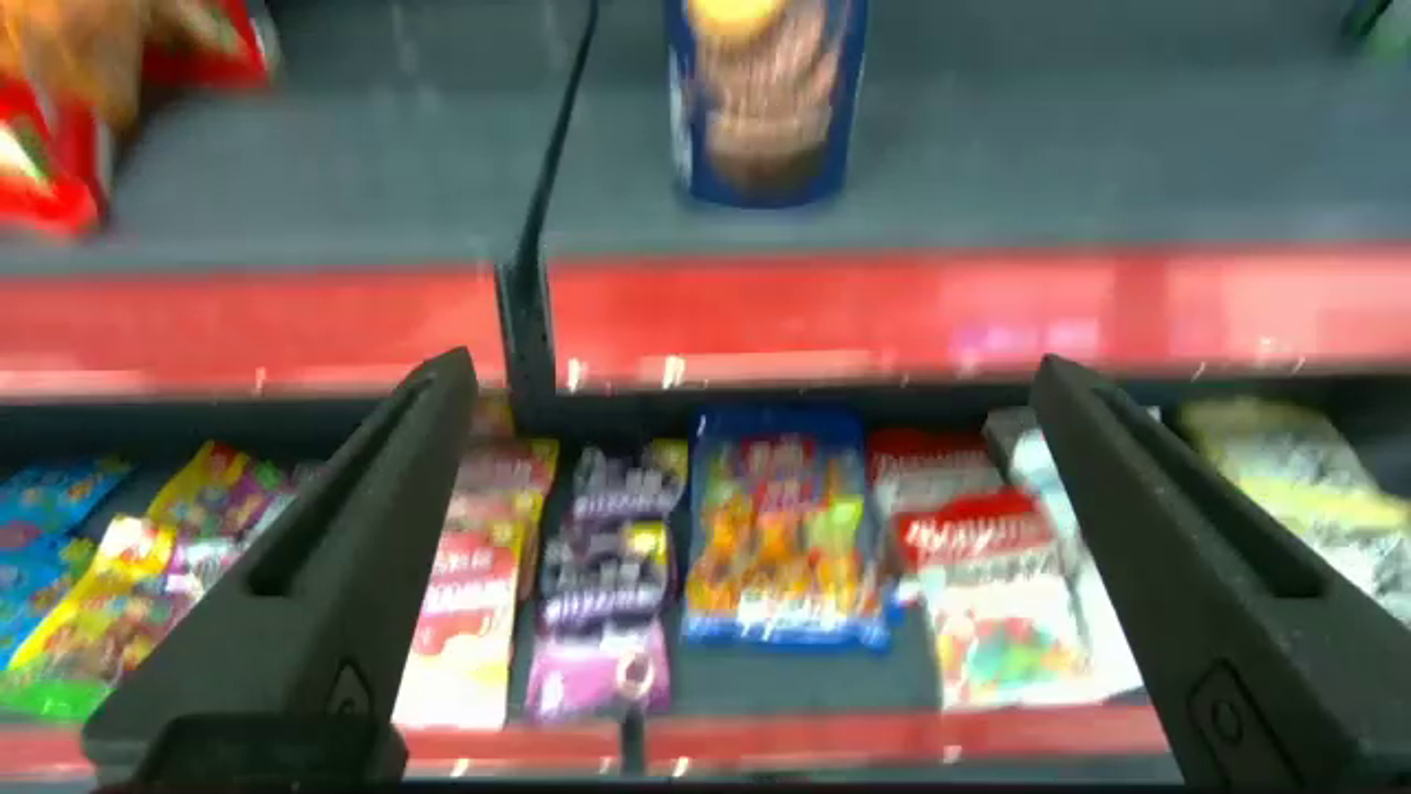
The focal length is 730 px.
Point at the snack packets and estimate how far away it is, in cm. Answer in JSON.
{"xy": [770, 550], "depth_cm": 58.5}
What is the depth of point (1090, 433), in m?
0.11
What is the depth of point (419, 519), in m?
0.10
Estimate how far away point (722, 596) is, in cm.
55.9
